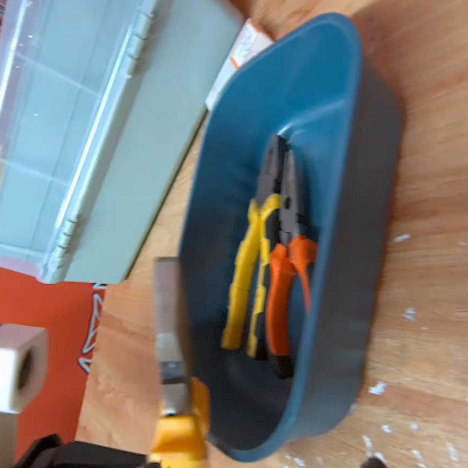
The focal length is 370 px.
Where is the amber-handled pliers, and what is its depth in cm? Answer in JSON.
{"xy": [293, 257], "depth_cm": 26.5}
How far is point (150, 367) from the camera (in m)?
0.458
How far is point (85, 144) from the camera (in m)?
0.432
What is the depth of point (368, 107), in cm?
20.6
